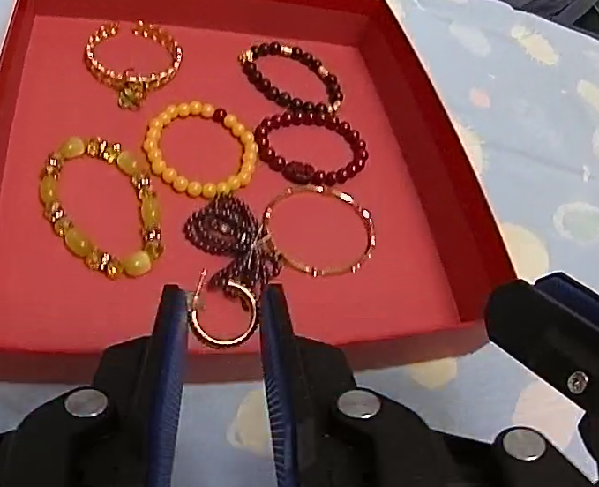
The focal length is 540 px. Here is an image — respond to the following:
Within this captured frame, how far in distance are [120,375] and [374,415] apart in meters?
0.044

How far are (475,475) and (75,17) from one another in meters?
0.335

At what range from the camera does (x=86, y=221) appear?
9.44 inches

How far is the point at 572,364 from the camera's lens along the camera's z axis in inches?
4.56

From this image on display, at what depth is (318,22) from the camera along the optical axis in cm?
35.4

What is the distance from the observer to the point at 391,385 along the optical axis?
9.94 inches

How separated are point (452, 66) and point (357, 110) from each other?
12.5 cm

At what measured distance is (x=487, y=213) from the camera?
0.265 m

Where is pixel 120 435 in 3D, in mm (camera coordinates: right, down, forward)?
(-26, 31, 77)

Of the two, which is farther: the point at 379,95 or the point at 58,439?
the point at 379,95

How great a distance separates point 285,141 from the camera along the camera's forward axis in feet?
1.018

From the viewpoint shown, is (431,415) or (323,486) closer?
(323,486)

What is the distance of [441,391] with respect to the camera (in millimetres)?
261

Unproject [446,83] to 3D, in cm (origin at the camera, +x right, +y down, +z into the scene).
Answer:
(11.7, -12.0, 39.9)

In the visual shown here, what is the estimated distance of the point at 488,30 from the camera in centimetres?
47.2

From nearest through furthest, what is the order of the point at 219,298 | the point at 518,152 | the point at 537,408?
1. the point at 219,298
2. the point at 537,408
3. the point at 518,152

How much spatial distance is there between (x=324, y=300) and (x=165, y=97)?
146 mm

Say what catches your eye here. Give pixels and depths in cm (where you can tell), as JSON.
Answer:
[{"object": "tangled purple beads", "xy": [235, 234], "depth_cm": 26.1}, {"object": "small gold hoop", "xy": [223, 320]}]
